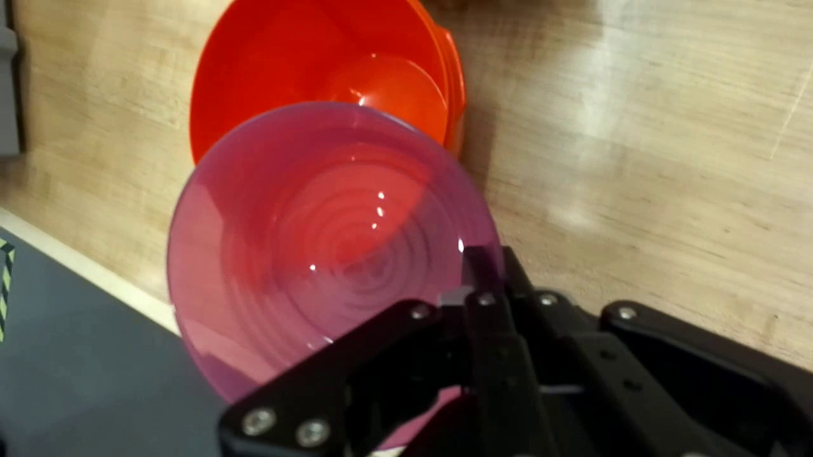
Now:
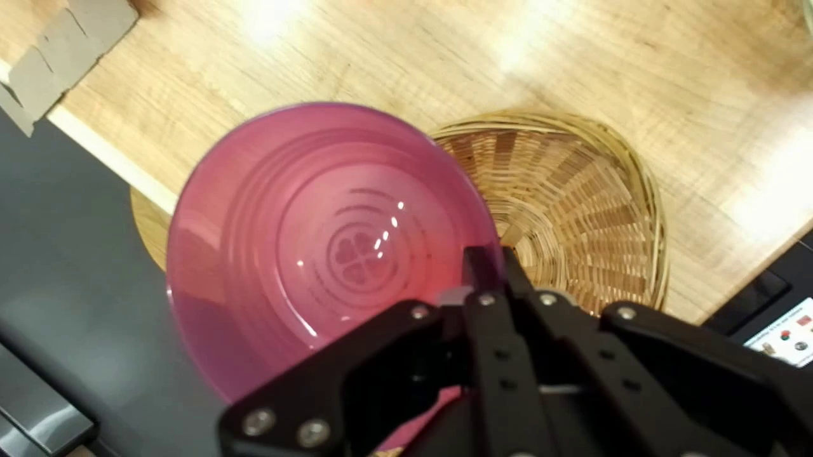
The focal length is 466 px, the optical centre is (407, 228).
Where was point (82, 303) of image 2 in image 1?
out of view
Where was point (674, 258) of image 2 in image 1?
out of view
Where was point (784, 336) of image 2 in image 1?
out of view
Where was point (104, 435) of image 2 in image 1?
out of view
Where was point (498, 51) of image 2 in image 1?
out of view
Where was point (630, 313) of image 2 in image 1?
on the gripper
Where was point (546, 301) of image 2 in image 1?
on the gripper
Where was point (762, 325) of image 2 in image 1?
out of view
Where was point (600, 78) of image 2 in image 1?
out of view
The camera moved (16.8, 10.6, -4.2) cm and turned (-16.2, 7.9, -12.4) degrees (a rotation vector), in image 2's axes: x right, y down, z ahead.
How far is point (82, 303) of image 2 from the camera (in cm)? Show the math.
Match in image 1: out of view, so can't triangulate
Depth: about 200.9 cm
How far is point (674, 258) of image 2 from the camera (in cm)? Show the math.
Match in image 1: out of view, so can't triangulate
Depth: about 26.7 cm
